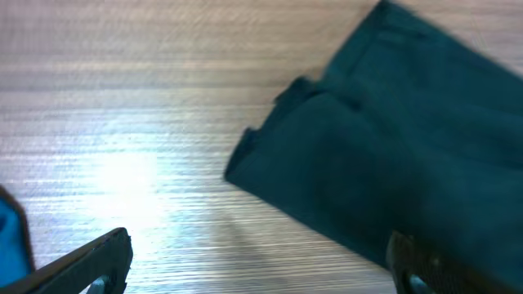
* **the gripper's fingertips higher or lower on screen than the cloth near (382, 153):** lower
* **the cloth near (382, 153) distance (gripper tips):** 127 millimetres
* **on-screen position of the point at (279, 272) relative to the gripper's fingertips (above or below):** below
